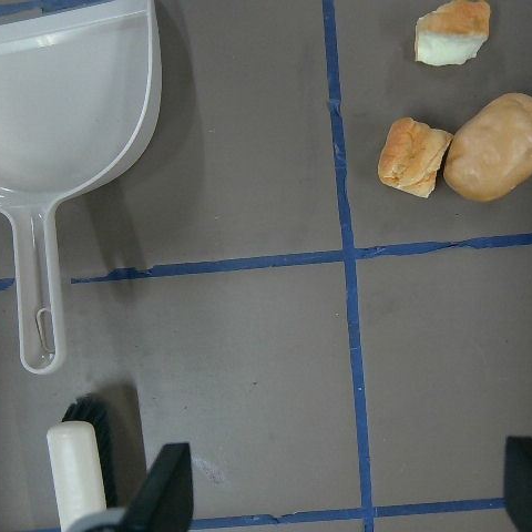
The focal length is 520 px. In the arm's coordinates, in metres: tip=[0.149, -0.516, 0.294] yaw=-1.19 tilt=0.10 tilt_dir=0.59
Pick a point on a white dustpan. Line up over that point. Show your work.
White dustpan: pixel (55, 93)
Going straight down, the gripper lands at: (327, 324)
Error right in the picture ~ -0.233 m
Error up in the picture ~ 0.207 m
Picture right, in the arm's axes = (cos(yaw), sin(yaw)) = (cos(-1.19), sin(-1.19)) = (0.372, -0.928)
Picture up, in the arm's axes = (-sin(yaw), cos(yaw)) = (0.928, 0.372)
Move = error right * picture right + error up * picture up = -0.233 * (0.372, -0.928) + 0.207 * (0.928, 0.372) = (0.105, 0.293) m
Goal = tip + move = (0.149, -0.516) + (0.105, 0.293) = (0.254, -0.223) m
Distance to move = sqrt(0.105**2 + 0.293**2) = 0.311 m
Lined up before the move (within 0.02 m)? 0.311 >= 0.02, so no
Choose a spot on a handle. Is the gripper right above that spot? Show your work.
Handle: pixel (41, 324)
Going straight down, the gripper lands at: (327, 324)
Error right in the picture ~ -0.216 m
Error up in the picture ~ 0.014 m
Picture right, in the arm's axes = (cos(yaw), sin(yaw)) = (cos(-1.19), sin(-1.19)) = (0.372, -0.928)
Picture up, in the arm's axes = (-sin(yaw), cos(yaw)) = (0.928, 0.372)
Move = error right * picture right + error up * picture up = -0.216 * (0.372, -0.928) + 0.014 * (0.928, 0.372) = (-0.067, 0.206) m
Goal = tip + move = (0.149, -0.516) + (-0.067, 0.206) = (0.082, -0.310) m
Distance to move = sqrt((-0.067)**2 + 0.206**2) = 0.217 m
Lined up (within 0.02 m)? 0.217 >= 0.02, so no
